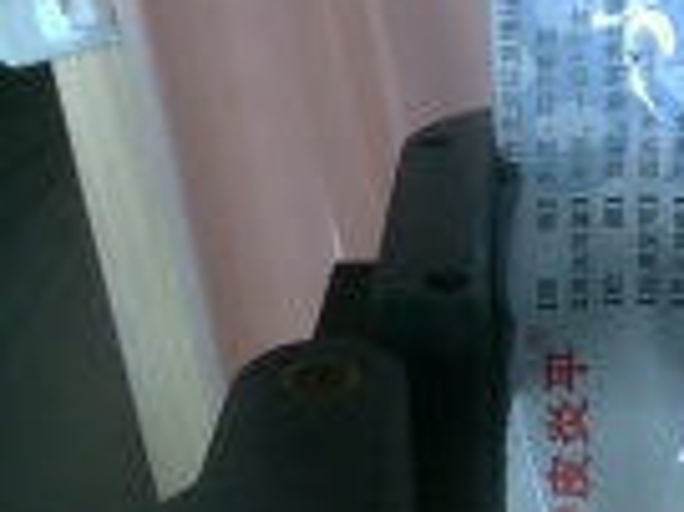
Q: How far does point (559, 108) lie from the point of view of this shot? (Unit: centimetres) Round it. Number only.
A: 9
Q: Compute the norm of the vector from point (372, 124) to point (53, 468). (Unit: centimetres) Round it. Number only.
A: 16
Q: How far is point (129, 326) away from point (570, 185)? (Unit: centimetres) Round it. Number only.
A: 20
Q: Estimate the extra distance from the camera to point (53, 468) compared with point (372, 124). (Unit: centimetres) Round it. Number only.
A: 9
